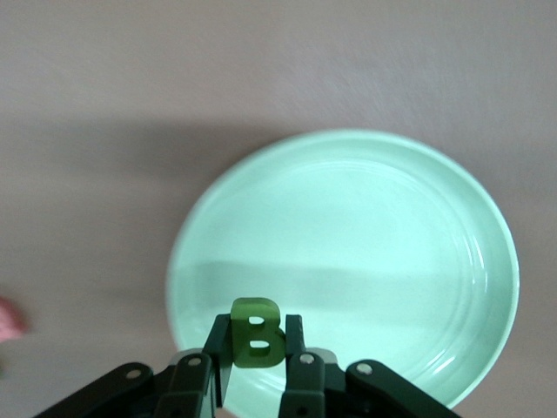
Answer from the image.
Less than 10 cm between the lens and the surface at (214,203)?
Answer:
no
the depth at the surface at (47,336)? Roughly is fine.
Answer:
23 cm
What's the distance from my viewpoint to the surface at (114,151)? Roughly is fine.
Answer:
20 cm
whats closer to the camera the surface at (536,305) or the surface at (274,79)
Answer:
the surface at (274,79)
Based on this photo, what's the distance between the surface at (221,82) and the surface at (536,305)? Roughly is fine.
Answer:
24 cm
The surface at (214,203) and the surface at (141,219): distance? Roughly is fine.
Answer:
6 cm
Estimate how far the surface at (114,151) lies from the surface at (47,336) in the physical scene. Roughly is fine.
Answer:
14 cm
